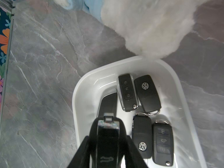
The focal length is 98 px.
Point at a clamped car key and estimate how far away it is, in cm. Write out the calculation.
Position in the image: (106, 144)
Edges: (96, 144), (118, 143)
Span in pixels = √((118 - 96)² + (144 - 143)²) = 22 px
Actual span ≈ 1.8 cm
Depth = focal length × actual span / span in pixels = 98 × 1.8 / 22 = 8.0 cm
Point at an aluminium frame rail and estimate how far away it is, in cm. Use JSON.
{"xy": [4, 91], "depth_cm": 32.3}
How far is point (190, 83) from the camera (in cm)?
17.6
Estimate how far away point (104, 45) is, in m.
0.23
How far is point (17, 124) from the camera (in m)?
0.29
